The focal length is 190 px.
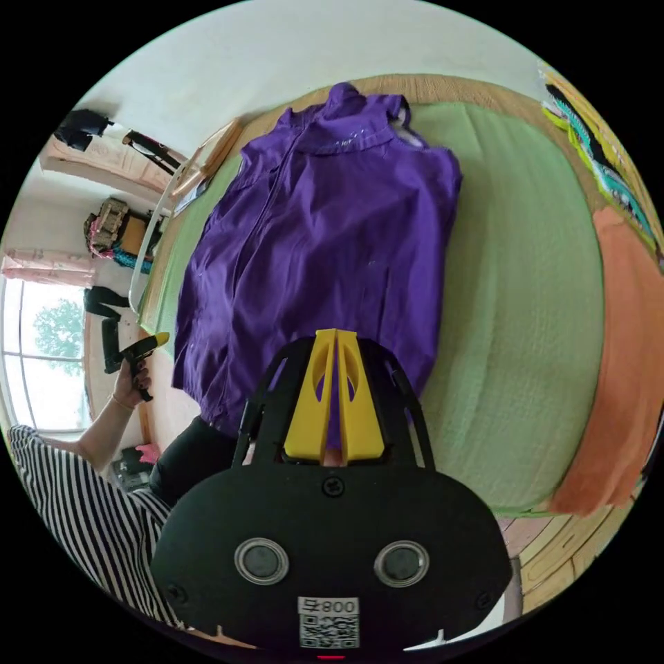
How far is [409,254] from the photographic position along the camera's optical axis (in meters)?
0.228

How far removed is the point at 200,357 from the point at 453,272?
1.607ft

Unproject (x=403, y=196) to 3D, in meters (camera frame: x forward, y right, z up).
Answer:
(0.225, 0.097, 0.201)

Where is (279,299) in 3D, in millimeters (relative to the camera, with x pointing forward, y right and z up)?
(279, -85, 56)

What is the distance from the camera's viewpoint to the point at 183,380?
416 mm

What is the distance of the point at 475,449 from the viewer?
0.186m

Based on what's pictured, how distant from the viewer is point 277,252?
28.2cm

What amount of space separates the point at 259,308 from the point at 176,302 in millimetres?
467

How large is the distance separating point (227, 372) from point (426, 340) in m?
0.319

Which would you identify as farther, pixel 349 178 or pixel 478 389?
pixel 349 178

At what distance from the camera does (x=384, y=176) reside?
0.239 m

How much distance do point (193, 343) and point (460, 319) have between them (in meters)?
0.544

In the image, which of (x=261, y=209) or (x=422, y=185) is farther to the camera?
(x=261, y=209)

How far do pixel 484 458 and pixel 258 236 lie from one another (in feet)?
1.627

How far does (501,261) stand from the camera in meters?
0.177

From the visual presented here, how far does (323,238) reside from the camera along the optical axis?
0.250 m

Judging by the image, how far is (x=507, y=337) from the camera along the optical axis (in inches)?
6.99

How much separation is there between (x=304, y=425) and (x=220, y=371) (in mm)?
327

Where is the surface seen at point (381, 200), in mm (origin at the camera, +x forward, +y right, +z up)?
(236, 66, 198)

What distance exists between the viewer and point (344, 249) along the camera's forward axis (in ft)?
0.814

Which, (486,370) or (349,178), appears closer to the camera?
(486,370)
